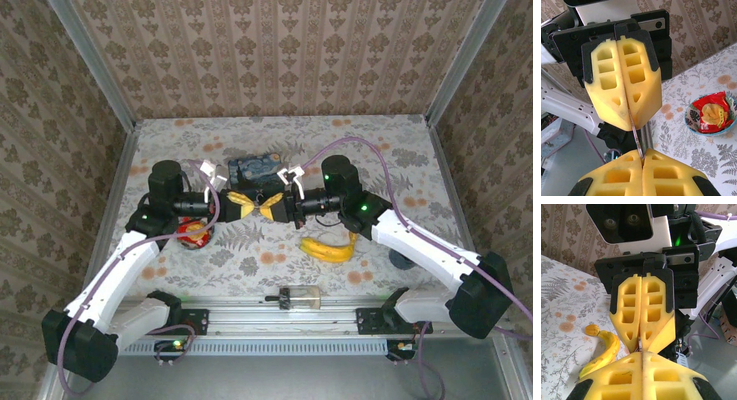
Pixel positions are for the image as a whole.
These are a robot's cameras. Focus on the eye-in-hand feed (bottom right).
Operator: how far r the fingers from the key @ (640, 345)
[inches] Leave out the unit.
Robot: 0.7
